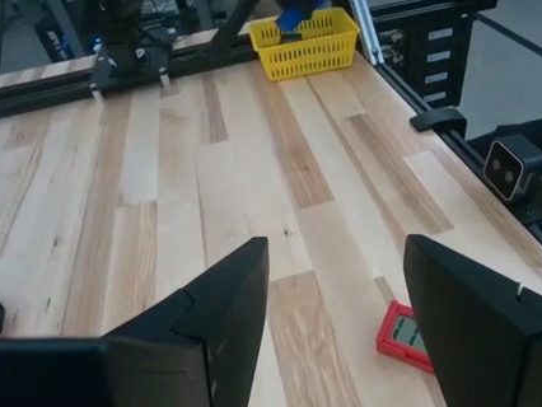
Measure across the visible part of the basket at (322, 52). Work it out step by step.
True size ~ 15.0 cm
Edges: (257, 52), (358, 33)
Apparent size = sqrt((358 - 257)**2 + (52 - 33)**2) = 103 px
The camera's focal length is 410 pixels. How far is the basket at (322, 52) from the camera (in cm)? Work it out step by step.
Distance = focal length * true size / apparent size = 410 * 15.0 / 103 = 59.7 cm
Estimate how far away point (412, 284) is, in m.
0.10
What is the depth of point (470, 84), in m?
2.26
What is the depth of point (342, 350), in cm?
29.2
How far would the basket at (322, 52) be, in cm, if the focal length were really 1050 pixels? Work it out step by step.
Distance = focal length * true size / apparent size = 1050 * 15.0 / 103 = 152.9 cm
